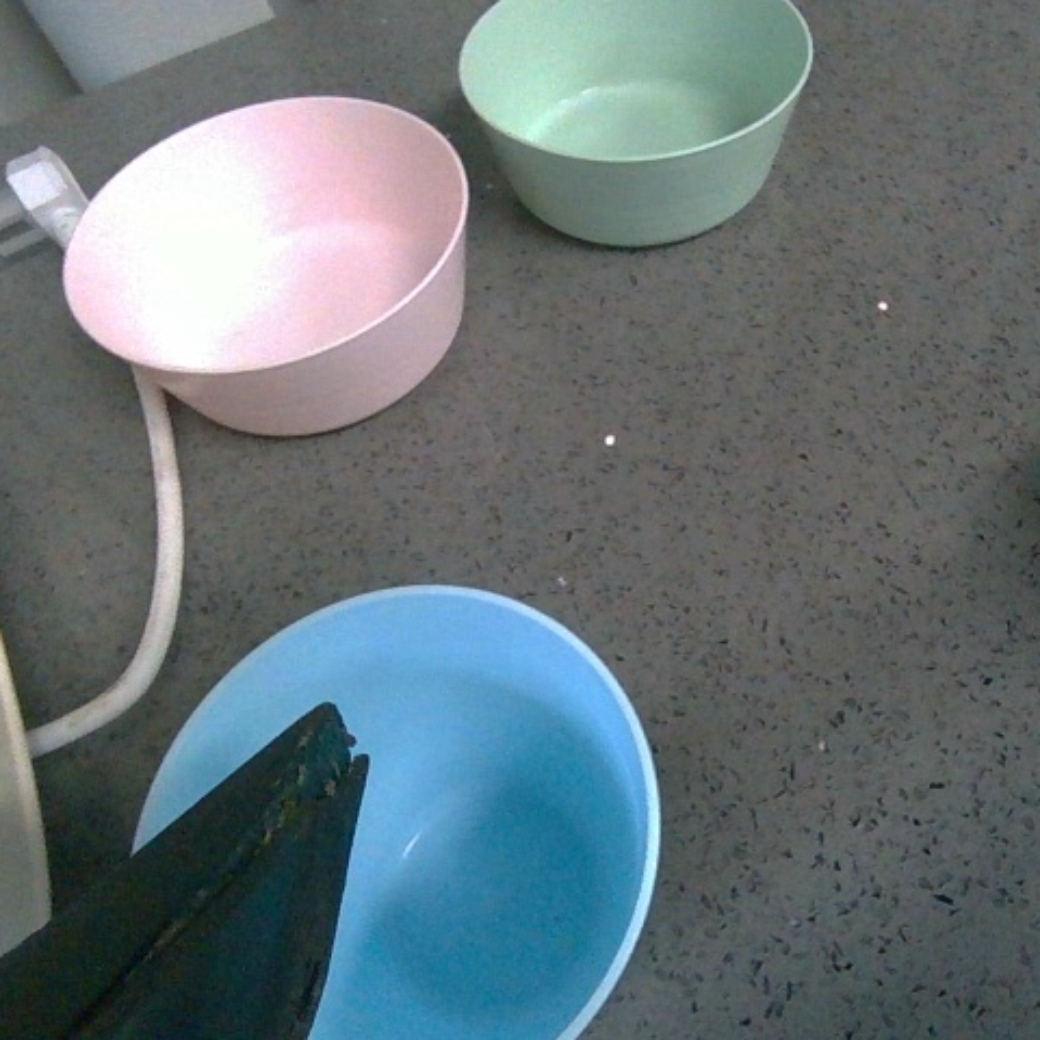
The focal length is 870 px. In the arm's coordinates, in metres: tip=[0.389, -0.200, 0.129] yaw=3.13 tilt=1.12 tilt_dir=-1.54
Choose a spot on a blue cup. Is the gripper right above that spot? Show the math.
Blue cup: at (490, 848)
Spot straight below the gripper: (680, 907)
Offset right in the image ≈ -0.043 m
Offset up in the image ≈ 0.013 m
Image right, in the arm's axes = (cos(yaw), sin(yaw)) = (cos(3.13), sin(3.13)) = (-1.000, 0.012)
Image up, in the arm's axes = (-sin(yaw), cos(yaw)) = (-0.012, -1.000)
Move = offset right * image right + offset up * image up = -0.043 * (-1.000, 0.012) + 0.013 * (-0.012, -1.000) = (0.043, -0.014) m
Goal = tip + move = (0.389, -0.200) + (0.043, -0.014) = (0.432, -0.214) m
Length of the move = sqrt(0.043^2 + (-0.014)^2) = 0.045 m
Lined up (within 0.02 m)? 0.045 >= 0.02, so no
